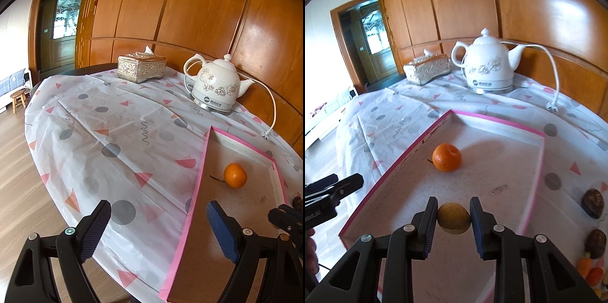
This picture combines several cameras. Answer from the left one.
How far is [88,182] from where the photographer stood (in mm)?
172

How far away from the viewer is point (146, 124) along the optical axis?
284 mm

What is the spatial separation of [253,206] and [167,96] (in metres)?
0.359

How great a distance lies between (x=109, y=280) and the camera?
0.364 feet

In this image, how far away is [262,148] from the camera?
29.4 cm

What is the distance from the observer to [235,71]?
328mm

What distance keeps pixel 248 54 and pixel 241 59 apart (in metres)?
0.036

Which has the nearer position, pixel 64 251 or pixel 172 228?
pixel 64 251

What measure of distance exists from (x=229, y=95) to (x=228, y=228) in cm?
39.7

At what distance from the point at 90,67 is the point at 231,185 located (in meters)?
0.750

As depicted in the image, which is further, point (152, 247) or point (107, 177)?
point (107, 177)

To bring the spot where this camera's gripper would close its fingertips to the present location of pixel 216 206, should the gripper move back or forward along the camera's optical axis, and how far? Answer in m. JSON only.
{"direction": "back", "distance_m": 0.034}

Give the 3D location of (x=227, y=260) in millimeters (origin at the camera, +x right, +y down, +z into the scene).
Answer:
(90, 128, 116)

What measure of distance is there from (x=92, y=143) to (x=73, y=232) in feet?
0.563

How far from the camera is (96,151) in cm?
20.8

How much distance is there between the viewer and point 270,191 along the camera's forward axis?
0.668 feet

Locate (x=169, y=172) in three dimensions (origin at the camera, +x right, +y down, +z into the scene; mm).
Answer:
(26, 30, 203)

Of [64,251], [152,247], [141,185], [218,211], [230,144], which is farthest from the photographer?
[230,144]

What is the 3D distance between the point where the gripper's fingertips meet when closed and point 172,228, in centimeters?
4.9

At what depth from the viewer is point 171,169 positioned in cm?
20.8

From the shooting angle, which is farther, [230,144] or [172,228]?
[230,144]

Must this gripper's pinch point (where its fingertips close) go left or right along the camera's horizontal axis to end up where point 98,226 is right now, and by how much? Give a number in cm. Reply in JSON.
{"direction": "left", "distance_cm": 4.2}

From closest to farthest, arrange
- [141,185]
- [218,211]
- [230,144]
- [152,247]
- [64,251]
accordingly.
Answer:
1. [64,251]
2. [218,211]
3. [152,247]
4. [141,185]
5. [230,144]

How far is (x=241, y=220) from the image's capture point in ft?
0.514

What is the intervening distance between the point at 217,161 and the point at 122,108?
9.11 inches

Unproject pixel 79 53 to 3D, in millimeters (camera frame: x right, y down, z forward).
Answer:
(-1150, -1586, 1670)

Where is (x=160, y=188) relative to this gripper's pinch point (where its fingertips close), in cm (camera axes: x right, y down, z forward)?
(0.5, 0.3, 5.4)
